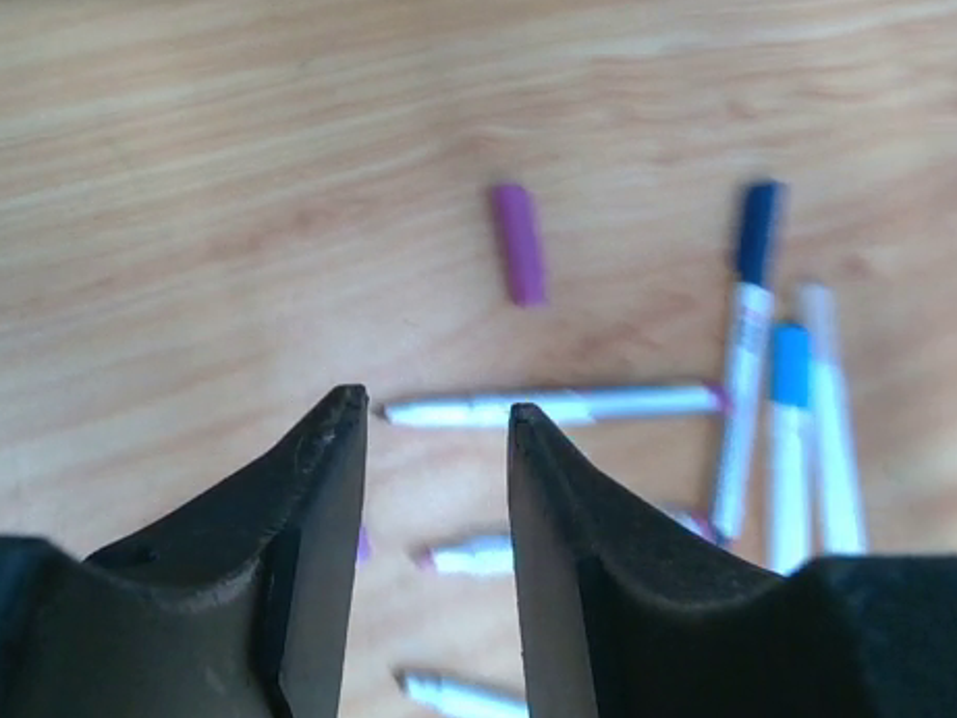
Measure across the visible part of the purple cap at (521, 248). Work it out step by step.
True size ≈ 4.2 cm
Endpoints: (509, 183), (532, 305)
Size in the image = √((532 - 509)² + (305 - 183)²) = 124 px
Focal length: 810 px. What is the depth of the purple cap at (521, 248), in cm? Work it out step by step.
Distance from the camera = focal length · true size / size in the image = 810 · 4.2 / 124 = 27.4 cm
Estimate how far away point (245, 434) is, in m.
0.256
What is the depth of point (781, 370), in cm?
31.1
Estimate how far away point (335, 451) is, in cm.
11.1
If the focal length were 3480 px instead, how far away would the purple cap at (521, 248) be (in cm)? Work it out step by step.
Distance from the camera = focal length · true size / size in the image = 3480 · 4.2 / 124 = 117.9 cm
